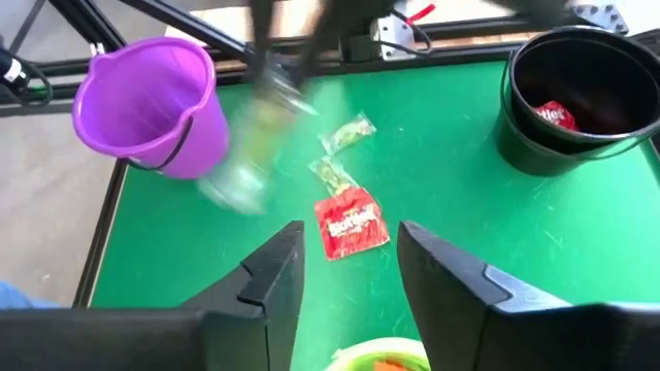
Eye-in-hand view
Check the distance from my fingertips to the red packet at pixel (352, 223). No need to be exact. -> 31 cm
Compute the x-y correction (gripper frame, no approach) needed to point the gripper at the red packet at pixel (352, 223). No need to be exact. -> 2 cm right, 13 cm down
